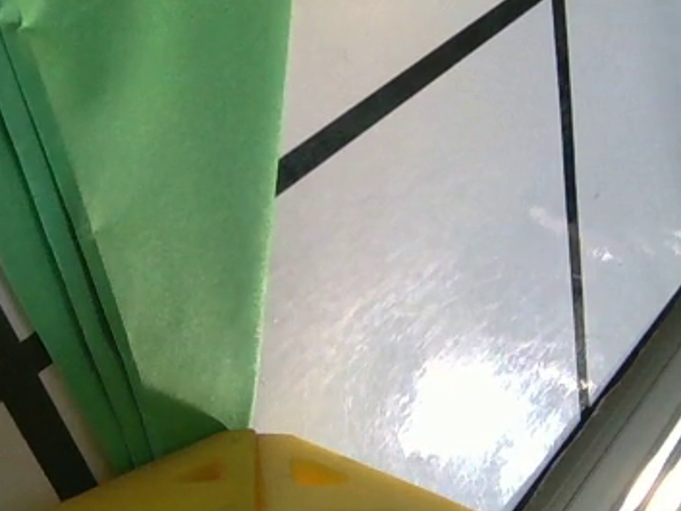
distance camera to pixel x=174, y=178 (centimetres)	8
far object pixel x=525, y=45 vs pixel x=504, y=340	pixel x=504, y=340
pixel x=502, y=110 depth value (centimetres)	12
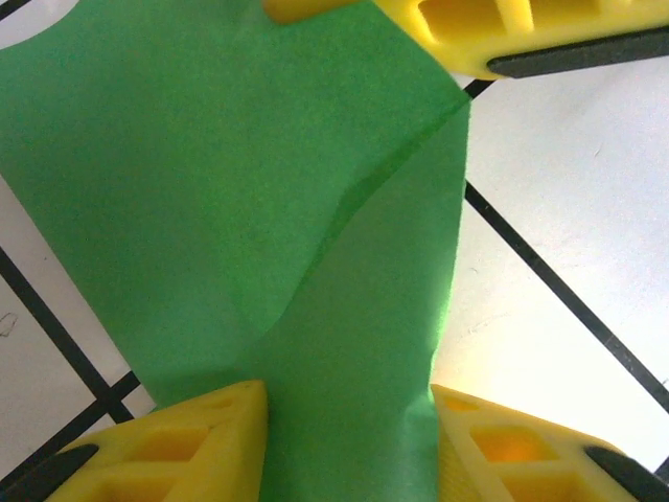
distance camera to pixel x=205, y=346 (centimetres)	10
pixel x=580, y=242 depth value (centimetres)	11
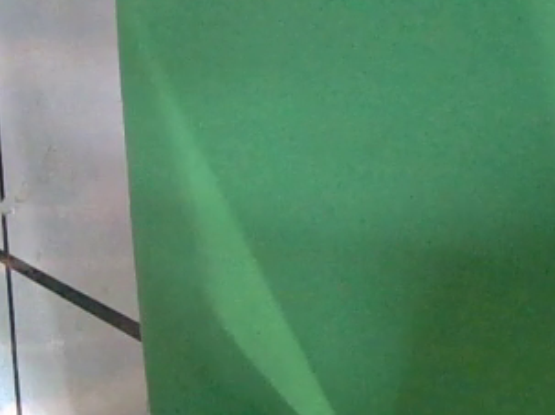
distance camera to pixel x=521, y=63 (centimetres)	7
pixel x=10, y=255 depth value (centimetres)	21
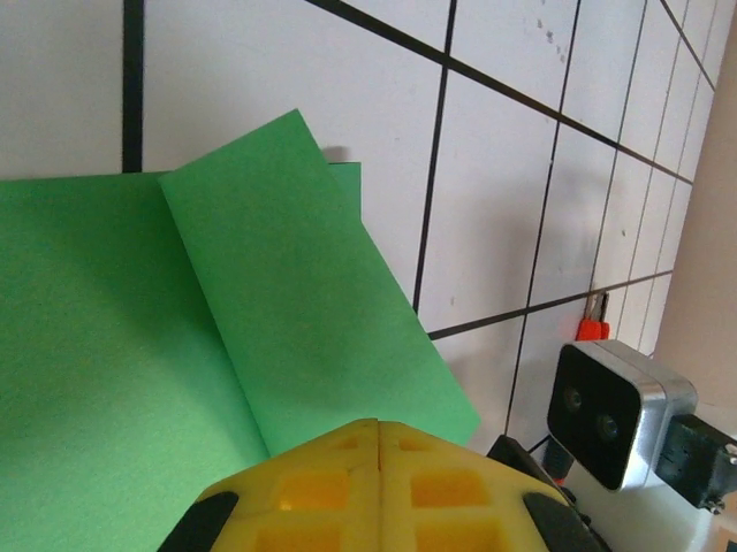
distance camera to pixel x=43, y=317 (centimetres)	8
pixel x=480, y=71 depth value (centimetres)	17
